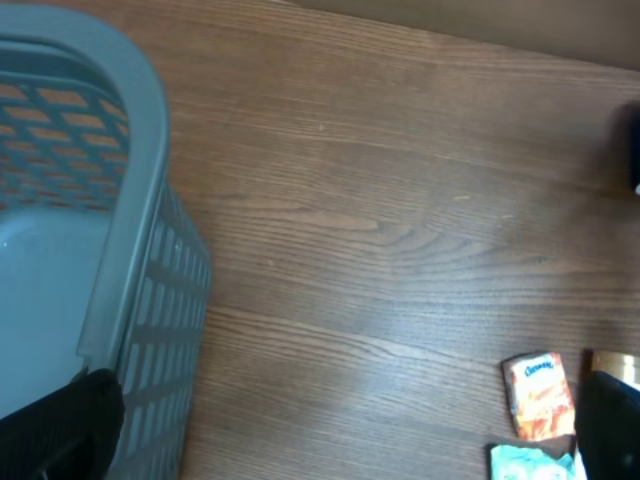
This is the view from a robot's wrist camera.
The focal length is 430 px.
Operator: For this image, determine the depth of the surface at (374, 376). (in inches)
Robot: Around 17.1 in
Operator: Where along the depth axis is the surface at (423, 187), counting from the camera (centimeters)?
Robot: Around 48.1 cm
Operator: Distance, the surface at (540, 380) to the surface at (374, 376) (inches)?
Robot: Around 6.3 in
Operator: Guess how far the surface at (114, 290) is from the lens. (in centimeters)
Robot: Around 17.1 cm
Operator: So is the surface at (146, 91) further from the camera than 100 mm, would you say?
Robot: Yes
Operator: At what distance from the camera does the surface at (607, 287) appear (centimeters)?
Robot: Around 44.7 cm
